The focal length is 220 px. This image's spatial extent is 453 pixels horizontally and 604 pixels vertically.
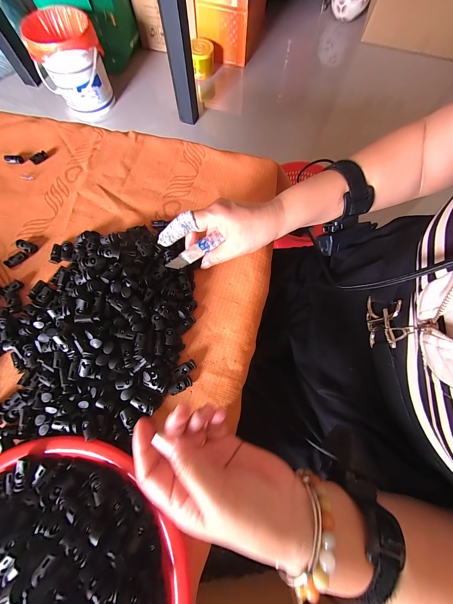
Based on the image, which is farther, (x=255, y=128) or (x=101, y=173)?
(x=255, y=128)

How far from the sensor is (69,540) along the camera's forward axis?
18.6 centimetres

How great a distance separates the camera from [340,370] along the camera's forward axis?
27.4 cm

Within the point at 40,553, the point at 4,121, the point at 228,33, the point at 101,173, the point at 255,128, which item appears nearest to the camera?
the point at 40,553

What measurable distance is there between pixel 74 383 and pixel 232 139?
71.97 inches

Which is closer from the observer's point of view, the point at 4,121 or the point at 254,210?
the point at 254,210

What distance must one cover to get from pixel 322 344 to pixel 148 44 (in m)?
1.788

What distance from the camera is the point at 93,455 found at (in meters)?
0.228

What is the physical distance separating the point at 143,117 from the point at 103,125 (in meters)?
0.251

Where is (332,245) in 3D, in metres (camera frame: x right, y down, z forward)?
(0.146, -0.078, 0.305)

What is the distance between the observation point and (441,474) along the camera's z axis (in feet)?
0.671

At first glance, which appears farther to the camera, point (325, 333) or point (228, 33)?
point (228, 33)

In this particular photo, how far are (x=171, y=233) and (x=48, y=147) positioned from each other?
0.321 metres

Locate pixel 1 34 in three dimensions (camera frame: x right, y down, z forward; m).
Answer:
(-0.949, -1.132, 0.961)

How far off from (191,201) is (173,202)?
0.028 metres

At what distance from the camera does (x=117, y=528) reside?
195 millimetres

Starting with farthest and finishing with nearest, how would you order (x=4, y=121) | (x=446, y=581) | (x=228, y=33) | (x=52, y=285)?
(x=228, y=33)
(x=4, y=121)
(x=52, y=285)
(x=446, y=581)

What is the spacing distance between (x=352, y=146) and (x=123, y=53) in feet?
5.185

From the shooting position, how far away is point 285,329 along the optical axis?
0.336 m

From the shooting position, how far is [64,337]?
23.4cm

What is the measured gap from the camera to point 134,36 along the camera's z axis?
1.154 meters

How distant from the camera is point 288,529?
0.150 m

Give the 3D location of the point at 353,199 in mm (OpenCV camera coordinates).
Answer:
(150, -120, 261)
